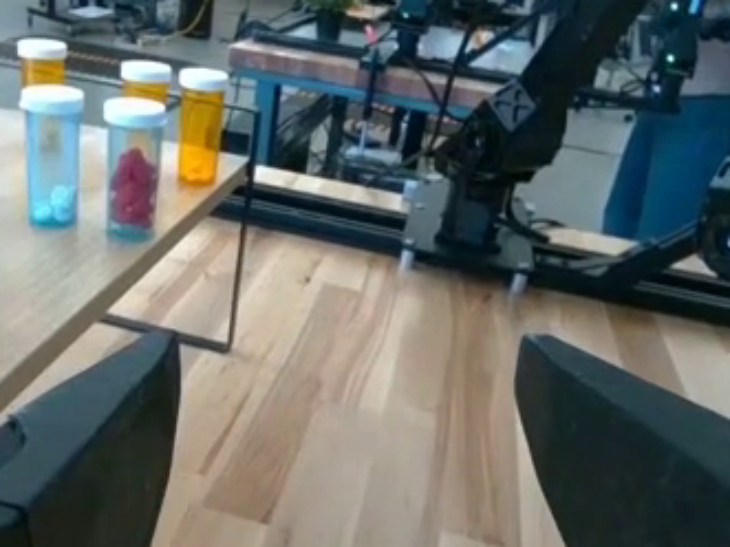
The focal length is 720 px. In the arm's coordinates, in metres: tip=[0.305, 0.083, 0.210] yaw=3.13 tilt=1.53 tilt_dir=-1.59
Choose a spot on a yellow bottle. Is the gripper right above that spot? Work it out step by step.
Yellow bottle: at (201, 82)
Spot straight below the gripper: below the image
Offset right in the image ≈ -0.062 m
Offset up in the image ≈ 0.298 m
Image right, in the arm's axes = (cos(yaw), sin(yaw)) = (cos(3.13), sin(3.13)) = (-1.000, 0.012)
Image up, in the arm's axes = (-sin(yaw), cos(yaw)) = (-0.012, -1.000)
Move = offset right × image right + offset up × image up = -0.062 × (-1.000, 0.012) + 0.298 × (-0.012, -1.000) = (0.058, -0.299) m
Target = tip + move = (0.305, 0.083) + (0.058, -0.299) = (0.363, -0.216) m
Length of the move = √(0.058² + (-0.299)²) = 0.305 m
Lined up (within 0.02 m)? 0.305 ≥ 0.02, so no
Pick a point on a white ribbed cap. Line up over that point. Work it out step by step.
White ribbed cap: at (45, 98)
Spot straight below the gripper: below the image
Offset right in the image ≈ -0.122 m
Offset up in the image ≈ 0.220 m
Image right, in the arm's axes = (cos(yaw), sin(yaw)) = (cos(3.13), sin(3.13)) = (-1.000, 0.012)
Image up, in the arm's axes = (-sin(yaw), cos(yaw)) = (-0.012, -1.000)
Move = offset right × image right + offset up × image up = -0.122 × (-1.000, 0.012) + 0.220 × (-0.012, -1.000) = (0.119, -0.221) m
Target = tip + move = (0.305, 0.083) + (0.119, -0.221) = (0.424, -0.138) m
Length of the move = √(0.119² + (-0.221)²) = 0.251 m
Lined up before moving (within 0.02 m)? 0.251 ≥ 0.02, so no
